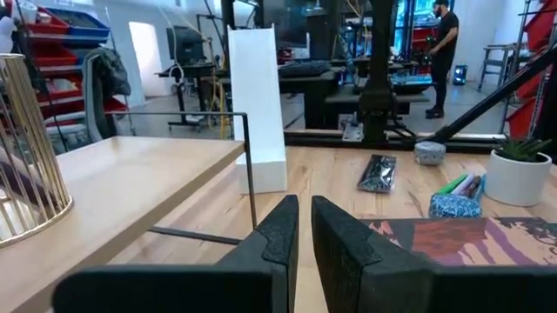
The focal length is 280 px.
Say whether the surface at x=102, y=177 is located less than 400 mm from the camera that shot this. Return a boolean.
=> True
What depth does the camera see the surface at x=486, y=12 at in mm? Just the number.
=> 3978
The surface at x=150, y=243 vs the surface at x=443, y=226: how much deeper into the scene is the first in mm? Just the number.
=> 74
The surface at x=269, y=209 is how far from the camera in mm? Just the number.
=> 478
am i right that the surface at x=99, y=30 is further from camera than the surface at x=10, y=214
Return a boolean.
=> True
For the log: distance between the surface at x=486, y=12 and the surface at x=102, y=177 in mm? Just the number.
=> 5289
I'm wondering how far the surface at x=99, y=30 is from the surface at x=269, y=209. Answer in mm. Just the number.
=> 3892
